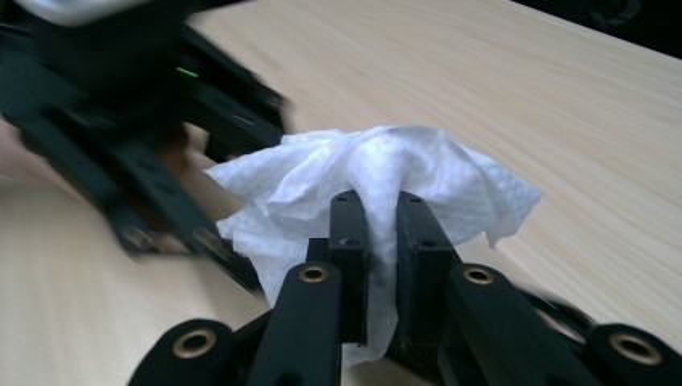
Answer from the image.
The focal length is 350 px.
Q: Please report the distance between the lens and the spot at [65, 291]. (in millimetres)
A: 177 mm
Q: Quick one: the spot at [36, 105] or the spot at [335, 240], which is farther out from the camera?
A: the spot at [36, 105]
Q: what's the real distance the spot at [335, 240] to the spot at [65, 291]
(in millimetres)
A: 178 mm
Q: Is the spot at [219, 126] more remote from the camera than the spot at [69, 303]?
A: no
